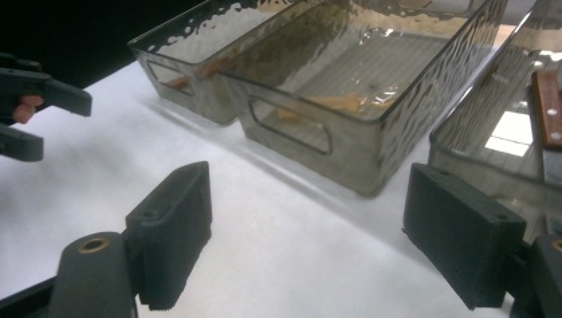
Q1. Checking: how far is pixel (340,298) from my camera right now, in cm? Leave out the unit.
A1. 17.8

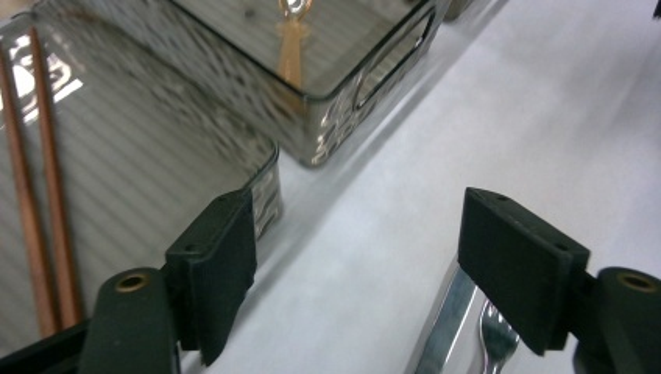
Q2. Checking: how far is pixel (287,183) from my camera right now, in cm? Leave out the unit.
A2. 22.0

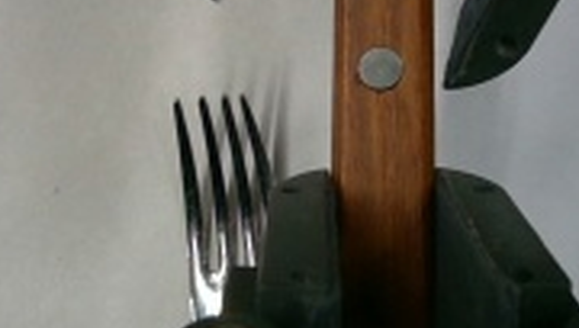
Q3. Checking: how far is pixel (374,217) from my camera right now, in cm? Leave out the unit.
A3. 8.6

